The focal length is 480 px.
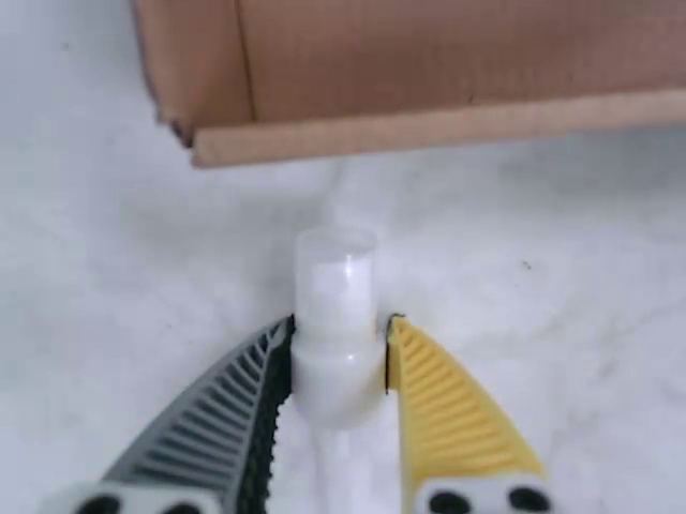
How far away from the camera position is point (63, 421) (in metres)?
0.135

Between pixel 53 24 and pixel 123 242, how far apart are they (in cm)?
5.5

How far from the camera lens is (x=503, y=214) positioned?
0.130 meters

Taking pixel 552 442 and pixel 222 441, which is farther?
pixel 552 442

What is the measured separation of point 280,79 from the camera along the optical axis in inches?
4.64

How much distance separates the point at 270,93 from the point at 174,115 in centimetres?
5.9

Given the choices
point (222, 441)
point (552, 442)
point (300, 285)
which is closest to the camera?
point (222, 441)

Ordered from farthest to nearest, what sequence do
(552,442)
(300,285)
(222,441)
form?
(552,442), (300,285), (222,441)

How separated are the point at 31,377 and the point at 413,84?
0.128 meters

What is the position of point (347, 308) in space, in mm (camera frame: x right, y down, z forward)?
(1, 12, 111)

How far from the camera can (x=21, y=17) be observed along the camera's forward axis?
0.378 feet

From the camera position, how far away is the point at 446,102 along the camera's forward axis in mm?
121

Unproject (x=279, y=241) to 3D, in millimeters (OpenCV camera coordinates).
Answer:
(-17, -4, 129)

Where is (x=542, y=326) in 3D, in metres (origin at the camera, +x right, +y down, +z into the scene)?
(0.056, 0.019, 0.136)

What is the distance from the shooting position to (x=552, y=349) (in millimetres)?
138

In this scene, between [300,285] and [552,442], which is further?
[552,442]

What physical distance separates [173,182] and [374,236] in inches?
2.12

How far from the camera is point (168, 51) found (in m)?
0.064

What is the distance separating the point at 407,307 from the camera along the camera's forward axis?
0.134 meters

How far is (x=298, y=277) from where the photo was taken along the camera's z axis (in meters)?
0.115

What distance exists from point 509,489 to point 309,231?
7.6cm
